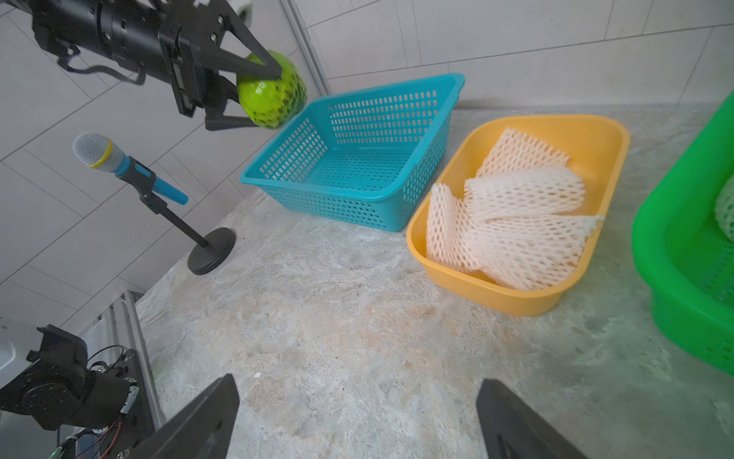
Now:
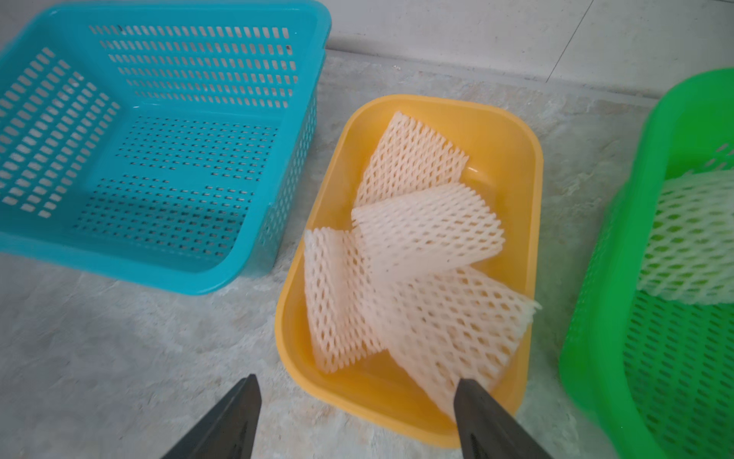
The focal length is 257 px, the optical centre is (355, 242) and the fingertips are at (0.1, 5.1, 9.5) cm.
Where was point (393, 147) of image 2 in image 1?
[502, 151]
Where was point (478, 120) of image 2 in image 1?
[576, 127]
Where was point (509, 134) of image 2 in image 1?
[604, 133]
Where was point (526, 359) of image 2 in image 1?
[589, 256]
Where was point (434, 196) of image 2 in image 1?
[530, 172]
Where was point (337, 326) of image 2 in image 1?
[445, 245]
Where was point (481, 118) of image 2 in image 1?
[579, 125]
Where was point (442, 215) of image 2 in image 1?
[533, 179]
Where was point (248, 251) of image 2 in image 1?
[393, 191]
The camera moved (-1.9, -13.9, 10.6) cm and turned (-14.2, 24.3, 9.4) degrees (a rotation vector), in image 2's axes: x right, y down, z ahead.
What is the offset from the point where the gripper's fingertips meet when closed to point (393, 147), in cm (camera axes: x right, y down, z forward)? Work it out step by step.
In image 1: (502, 151)
Lens distortion: small
Corrected for the turn = (502, 151) rotated by (14.2, -24.3, -9.4) degrees = (368, 73)
Disparity in y = 73 - 147 = -74 px
Pixels from centre = 73 - 242 = -169 px
Depth = (focal length * move down - pixels from centre * move ahead) / disparity = (257 * (-13.9) - (-169) * 10.6) / (-74) = (-3572.3 - (-1791.4)) / (-74) = -1780.9 / (-74) = 24.1 cm
Right of the camera ~ 3.6 cm
Down from the camera ~ -8.4 cm
From the fingertips = (right, down, depth) - fingertips = (3.6, -8.4, 24.1) - (0.1, 5.1, 9.5) = (3.5, -13.5, 14.6) cm
Is that point where the fingertips would close? no
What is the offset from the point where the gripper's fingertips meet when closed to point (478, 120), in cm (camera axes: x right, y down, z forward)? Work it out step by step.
In image 1: (576, 127)
Lens distortion: small
Corrected for the turn = (576, 127) rotated by (14.2, -24.3, -9.4) degrees = (426, 51)
Disparity in y = 51 - 120 = -69 px
Pixels from centre = 51 - 242 = -191 px
Depth = (focal length * move down - pixels from centre * move ahead) / disparity = (257 * (-13.9) - (-191) * 10.6) / (-69) = (-3572.3 - (-2024.6)) / (-69) = -1547.7 / (-69) = 22.4 cm
Right of the camera ~ 10.8 cm
Down from the camera ~ -10.0 cm
From the fingertips = (right, down, depth) - fingertips = (10.8, -10.0, 22.4) - (0.1, 5.1, 9.5) = (10.7, -15.1, 12.9) cm
Is that point where the fingertips would close? no
